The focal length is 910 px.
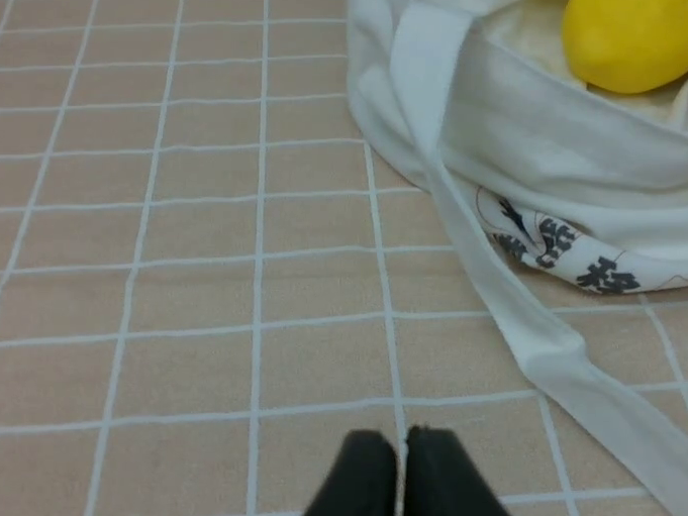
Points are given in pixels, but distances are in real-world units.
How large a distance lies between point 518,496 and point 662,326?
9.1 centimetres

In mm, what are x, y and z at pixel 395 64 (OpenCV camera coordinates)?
(16, -61, 287)

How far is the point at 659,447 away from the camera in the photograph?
265 mm

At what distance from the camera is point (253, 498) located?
271 mm

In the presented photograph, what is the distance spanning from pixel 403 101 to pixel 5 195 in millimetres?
191

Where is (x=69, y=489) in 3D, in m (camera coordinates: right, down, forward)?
(-0.082, 0.069, 0.276)

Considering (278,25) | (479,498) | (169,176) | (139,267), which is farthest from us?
(278,25)

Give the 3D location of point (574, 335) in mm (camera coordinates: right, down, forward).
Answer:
(72, 25, 284)

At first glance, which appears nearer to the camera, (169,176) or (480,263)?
(480,263)

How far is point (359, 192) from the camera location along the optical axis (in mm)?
380

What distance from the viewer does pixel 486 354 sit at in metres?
0.309

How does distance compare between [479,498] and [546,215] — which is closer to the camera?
[479,498]

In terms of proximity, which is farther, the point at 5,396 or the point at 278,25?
the point at 278,25

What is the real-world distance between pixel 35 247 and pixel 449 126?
16.6 cm

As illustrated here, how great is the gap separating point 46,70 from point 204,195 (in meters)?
0.137

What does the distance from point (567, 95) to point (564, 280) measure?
77 millimetres

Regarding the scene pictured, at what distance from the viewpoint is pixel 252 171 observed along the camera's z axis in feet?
1.294

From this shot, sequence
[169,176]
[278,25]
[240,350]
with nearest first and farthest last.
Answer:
1. [240,350]
2. [169,176]
3. [278,25]

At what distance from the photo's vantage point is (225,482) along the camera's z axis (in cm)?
27.5

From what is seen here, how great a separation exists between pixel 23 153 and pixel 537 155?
0.749ft

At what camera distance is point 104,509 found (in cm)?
27.0

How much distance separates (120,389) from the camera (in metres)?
0.304

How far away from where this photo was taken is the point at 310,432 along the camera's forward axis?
287 millimetres
